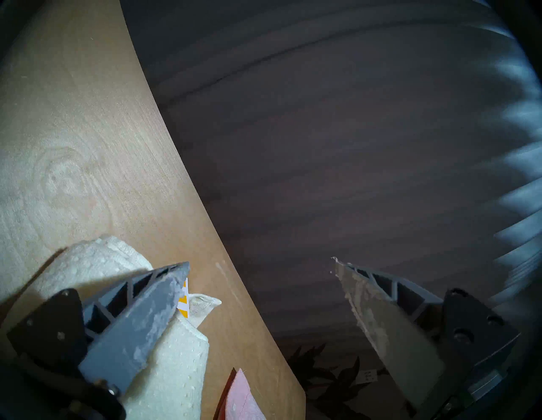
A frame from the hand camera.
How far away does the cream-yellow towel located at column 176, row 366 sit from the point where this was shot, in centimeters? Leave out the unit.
13.7

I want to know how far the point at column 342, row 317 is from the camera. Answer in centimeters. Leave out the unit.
117.8

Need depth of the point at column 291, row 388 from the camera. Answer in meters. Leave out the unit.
0.533

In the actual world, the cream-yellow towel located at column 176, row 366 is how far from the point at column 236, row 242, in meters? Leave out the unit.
0.914

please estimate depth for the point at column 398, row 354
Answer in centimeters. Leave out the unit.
6.1

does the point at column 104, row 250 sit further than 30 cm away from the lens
No.

